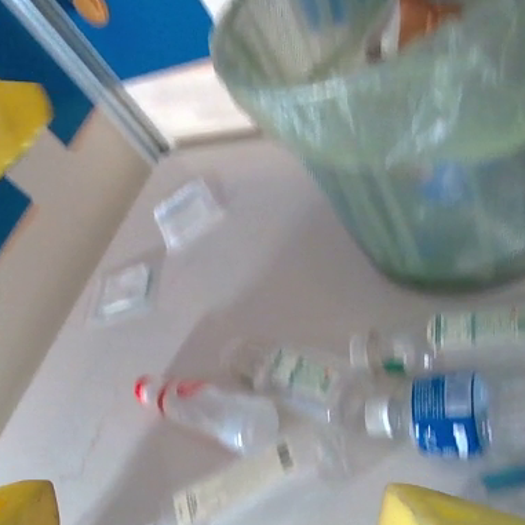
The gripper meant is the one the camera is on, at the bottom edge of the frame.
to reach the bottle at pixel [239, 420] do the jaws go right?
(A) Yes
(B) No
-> (A) Yes
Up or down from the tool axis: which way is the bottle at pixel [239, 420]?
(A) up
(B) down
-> (B) down
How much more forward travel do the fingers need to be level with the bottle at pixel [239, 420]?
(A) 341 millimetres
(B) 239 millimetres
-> (A) 341 millimetres
